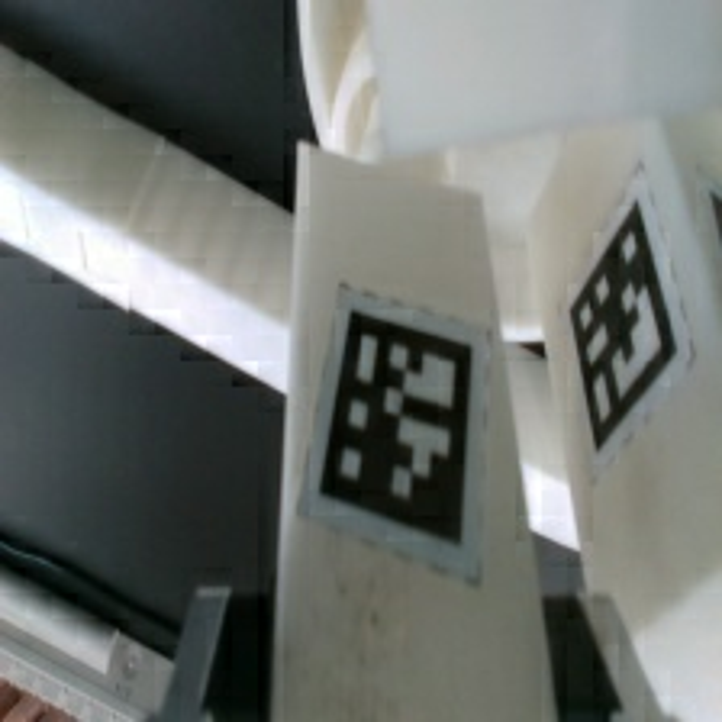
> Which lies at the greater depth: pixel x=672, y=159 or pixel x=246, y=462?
pixel x=246, y=462
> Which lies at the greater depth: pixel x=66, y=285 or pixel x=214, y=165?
pixel x=66, y=285
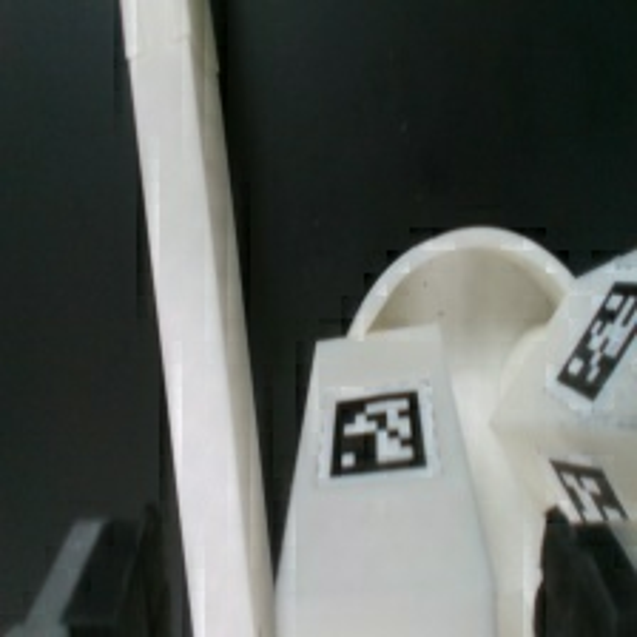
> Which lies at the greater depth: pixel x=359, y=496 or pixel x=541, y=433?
pixel x=541, y=433
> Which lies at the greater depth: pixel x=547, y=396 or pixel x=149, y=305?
pixel x=149, y=305
